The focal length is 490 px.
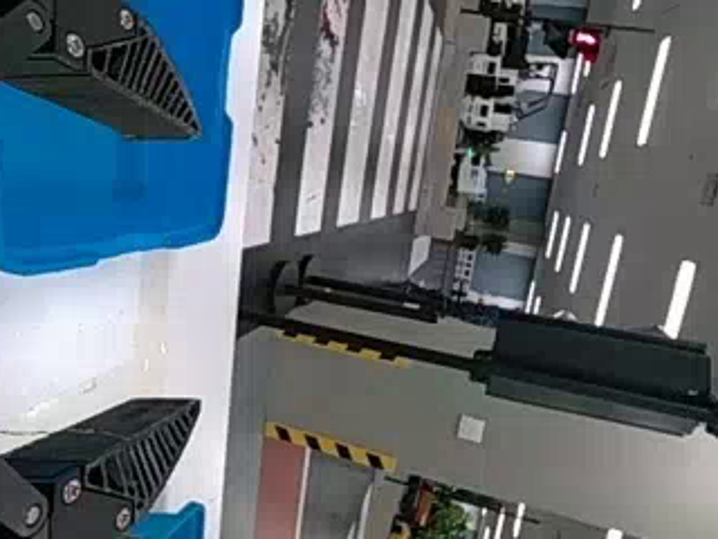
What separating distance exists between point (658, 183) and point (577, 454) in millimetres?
3861

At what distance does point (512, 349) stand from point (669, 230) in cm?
369.9

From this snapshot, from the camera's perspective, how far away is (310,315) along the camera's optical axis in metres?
2.90

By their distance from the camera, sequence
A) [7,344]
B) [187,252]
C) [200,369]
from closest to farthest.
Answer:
[7,344]
[187,252]
[200,369]

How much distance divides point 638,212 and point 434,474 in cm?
445.4

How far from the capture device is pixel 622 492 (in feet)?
7.72

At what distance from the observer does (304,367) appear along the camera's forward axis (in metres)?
2.75

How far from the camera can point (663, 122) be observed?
17.285 feet

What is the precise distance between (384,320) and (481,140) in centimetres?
782.5

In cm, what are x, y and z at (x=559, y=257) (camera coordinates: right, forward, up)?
(411.3, 979.9, 25.2)

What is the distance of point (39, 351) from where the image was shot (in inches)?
15.95

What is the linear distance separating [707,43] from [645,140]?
146.8cm

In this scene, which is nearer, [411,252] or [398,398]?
[398,398]

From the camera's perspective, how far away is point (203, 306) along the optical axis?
62.7cm

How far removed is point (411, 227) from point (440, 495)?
6046 millimetres

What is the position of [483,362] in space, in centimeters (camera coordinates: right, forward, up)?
(43.9, 169.6, -32.8)

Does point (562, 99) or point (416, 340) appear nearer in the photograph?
point (416, 340)

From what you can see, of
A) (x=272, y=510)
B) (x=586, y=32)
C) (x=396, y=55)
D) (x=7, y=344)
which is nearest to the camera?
(x=7, y=344)

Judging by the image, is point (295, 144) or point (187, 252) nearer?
point (187, 252)

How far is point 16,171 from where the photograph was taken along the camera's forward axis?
14.08 inches

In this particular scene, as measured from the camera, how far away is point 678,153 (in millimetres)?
4591

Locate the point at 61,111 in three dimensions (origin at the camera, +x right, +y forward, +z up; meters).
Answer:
(-0.233, 0.385, 0.125)

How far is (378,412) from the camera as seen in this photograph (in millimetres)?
2665
